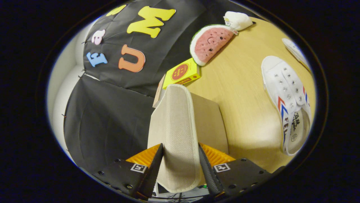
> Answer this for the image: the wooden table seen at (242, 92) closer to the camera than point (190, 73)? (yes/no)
yes
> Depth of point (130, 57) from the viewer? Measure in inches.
26.4 in
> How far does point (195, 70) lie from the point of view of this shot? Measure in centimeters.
43.0 cm
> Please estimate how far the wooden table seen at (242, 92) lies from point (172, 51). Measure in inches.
26.5 in
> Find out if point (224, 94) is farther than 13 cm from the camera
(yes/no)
yes
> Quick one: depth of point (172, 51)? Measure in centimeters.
63.5 cm
